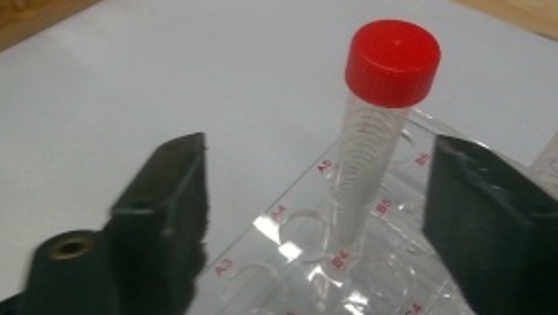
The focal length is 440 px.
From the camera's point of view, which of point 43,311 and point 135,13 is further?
point 135,13

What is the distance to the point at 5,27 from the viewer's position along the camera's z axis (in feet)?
0.95

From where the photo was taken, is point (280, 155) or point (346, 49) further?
point (346, 49)

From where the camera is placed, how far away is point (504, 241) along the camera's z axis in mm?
72

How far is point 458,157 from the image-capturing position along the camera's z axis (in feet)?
0.29

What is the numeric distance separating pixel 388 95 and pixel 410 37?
1.5cm

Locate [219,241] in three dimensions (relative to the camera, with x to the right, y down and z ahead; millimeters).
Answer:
(-28, 40, 208)

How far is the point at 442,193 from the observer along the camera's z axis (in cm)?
9.3

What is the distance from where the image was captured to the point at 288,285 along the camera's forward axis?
0.19 metres

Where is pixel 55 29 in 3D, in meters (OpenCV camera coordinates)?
(-0.163, -0.094, 0.312)

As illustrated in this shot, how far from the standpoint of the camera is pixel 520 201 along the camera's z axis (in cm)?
7.1

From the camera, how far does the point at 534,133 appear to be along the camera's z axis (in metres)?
0.25

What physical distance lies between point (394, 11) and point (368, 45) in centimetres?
25.3

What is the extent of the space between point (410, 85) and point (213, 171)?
153mm

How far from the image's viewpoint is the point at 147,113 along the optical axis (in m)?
0.26

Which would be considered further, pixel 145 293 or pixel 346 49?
pixel 346 49

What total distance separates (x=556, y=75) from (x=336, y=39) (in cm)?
14.6
